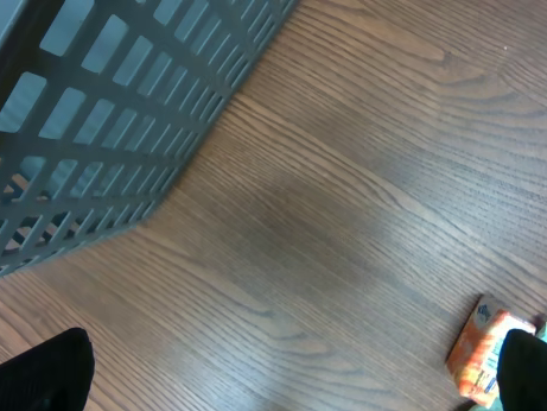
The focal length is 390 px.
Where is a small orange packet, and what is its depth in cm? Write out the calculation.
Location: (474, 356)
Endpoints: (461, 395), (508, 312)
Span in pixels = √((508 - 461)² + (395 - 312)²) = 95 px
Real span ≈ 7.4 cm
Depth = focal length × real span / span in pixels = 390 × 7.4 / 95 = 30.4 cm
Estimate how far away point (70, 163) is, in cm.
21.3
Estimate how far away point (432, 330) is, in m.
0.35
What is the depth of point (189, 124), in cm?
31.3
